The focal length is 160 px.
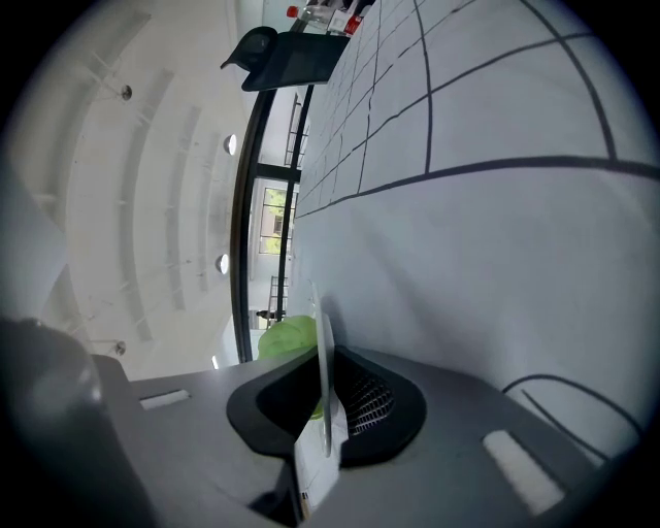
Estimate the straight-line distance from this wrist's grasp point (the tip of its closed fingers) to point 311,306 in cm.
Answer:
13.7

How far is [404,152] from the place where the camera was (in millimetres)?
72

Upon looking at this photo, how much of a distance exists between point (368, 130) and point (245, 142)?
68.3cm

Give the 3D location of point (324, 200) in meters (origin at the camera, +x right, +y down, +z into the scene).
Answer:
(-0.009, -0.098, 0.220)

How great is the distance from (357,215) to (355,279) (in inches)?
2.11

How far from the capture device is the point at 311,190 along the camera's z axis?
313mm

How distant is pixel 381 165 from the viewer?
94 millimetres

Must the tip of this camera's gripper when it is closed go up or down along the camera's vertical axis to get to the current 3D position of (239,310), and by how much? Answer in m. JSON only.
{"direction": "down", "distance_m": 0.152}

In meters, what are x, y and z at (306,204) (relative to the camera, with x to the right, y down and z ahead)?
(-0.057, -0.148, 0.353)

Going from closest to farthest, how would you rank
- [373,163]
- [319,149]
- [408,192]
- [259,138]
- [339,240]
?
[408,192] < [373,163] < [339,240] < [319,149] < [259,138]

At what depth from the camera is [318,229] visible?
9.47 inches

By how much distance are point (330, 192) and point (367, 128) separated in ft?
0.311

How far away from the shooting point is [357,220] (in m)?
0.124

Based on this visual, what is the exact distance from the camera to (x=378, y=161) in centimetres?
9.7

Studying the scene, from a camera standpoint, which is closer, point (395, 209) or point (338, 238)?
point (395, 209)

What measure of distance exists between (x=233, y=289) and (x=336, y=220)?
0.660 meters

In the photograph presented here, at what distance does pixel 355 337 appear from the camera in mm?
115

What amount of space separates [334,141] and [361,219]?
165 mm

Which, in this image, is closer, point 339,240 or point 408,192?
point 408,192

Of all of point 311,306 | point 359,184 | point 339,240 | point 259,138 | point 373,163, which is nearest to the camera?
point 373,163

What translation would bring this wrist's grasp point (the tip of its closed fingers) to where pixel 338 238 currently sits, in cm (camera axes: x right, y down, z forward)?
(1.5, -8.2, 5.3)

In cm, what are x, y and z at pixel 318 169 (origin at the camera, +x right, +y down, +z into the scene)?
(-2.5, -19.1, 27.6)

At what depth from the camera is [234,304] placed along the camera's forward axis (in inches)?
25.33

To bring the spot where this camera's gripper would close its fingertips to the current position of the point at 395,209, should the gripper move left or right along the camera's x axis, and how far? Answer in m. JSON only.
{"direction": "right", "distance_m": 0.044}

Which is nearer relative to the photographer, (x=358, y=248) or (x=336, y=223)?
(x=358, y=248)

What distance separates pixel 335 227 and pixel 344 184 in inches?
1.87

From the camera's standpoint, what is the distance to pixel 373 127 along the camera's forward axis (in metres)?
0.101
